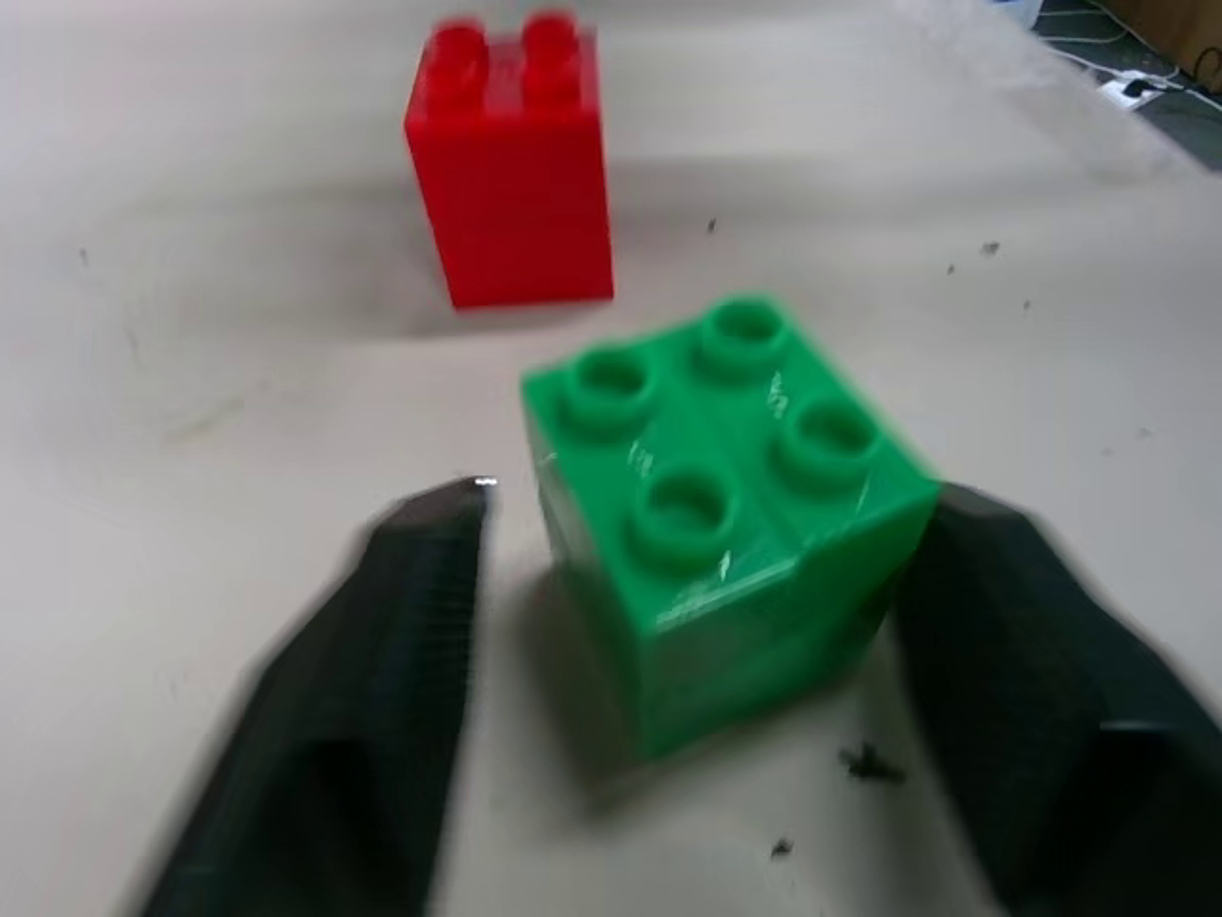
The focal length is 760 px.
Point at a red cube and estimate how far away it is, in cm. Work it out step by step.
Pixel: (512, 163)
Opposite edges: (497, 37), (516, 306)
Size in pixels = √((516 - 497)² + (306 - 37)²) = 270 px
Physical size ≈ 4.7 cm
Distance from the camera = focal length · physical size / size in pixels = 760 · 4.7 / 270 = 13.2 cm
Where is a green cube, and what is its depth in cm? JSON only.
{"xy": [737, 509], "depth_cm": 7.2}
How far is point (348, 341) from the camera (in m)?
0.141
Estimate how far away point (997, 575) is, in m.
0.076
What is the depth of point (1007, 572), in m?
0.076
